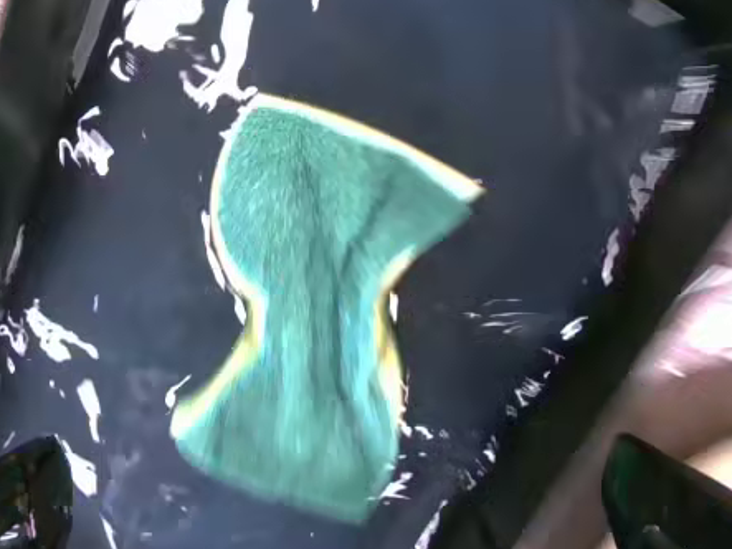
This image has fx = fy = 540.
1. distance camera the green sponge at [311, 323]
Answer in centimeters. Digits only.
15.1
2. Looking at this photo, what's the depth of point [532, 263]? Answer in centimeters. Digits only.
18.1
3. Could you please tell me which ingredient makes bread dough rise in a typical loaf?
Yeast
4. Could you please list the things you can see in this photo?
There is a green sponge with a yellowish edge, a dark shiny surface with a black border, and dark gripper tips at the lower corners.
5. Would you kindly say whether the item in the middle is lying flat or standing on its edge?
It is lying flat.
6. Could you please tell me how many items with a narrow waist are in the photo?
Just one
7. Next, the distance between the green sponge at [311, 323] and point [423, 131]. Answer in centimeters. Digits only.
6.8
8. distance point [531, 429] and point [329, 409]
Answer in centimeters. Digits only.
7.2
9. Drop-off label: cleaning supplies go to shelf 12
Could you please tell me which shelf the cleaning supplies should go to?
Shelf 12
